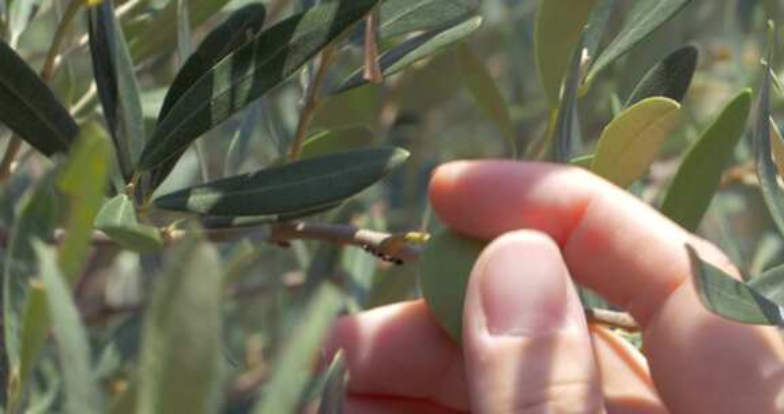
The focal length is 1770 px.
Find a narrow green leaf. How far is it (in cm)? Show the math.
Position in the image: (290, 185)
Edge pixels: (159, 207), (407, 155)
Size in the image = sqrt((407 - 159)**2 + (207 - 155)**2) = 253 px
Physical size ~ 4.2 cm
Distance = focal length * physical size / size in the image = 1770 * 4.2 / 253 = 29.4 cm
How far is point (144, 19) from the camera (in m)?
0.332
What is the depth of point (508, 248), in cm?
28.3
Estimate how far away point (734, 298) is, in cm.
26.5
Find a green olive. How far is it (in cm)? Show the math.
Position in the image: (448, 277)
Edge pixels: (447, 332), (449, 230)
Size in the image = sqrt((449 - 447)**2 + (332 - 230)**2) = 102 px
Physical size ~ 1.7 cm
Distance = focal length * physical size / size in the image = 1770 * 1.7 / 102 = 29.5 cm
